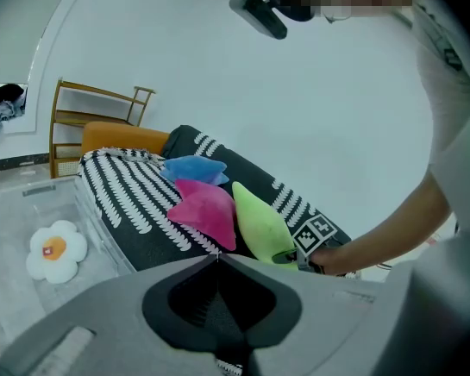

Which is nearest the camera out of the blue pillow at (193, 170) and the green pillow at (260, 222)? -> The green pillow
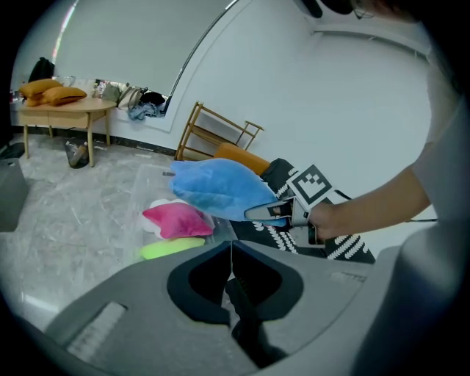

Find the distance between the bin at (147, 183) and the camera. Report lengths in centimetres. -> ~57.8 cm
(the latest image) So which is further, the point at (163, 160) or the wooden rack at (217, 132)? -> The wooden rack at (217, 132)
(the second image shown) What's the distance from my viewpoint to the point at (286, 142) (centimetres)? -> ~112.6 cm
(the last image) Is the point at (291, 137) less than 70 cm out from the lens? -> No
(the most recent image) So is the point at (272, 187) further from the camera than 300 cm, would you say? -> No
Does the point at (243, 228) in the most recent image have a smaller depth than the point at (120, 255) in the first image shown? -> No
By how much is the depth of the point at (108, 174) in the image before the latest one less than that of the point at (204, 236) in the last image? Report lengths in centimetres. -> 22.3 cm
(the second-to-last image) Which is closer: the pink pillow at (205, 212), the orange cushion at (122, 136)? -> The pink pillow
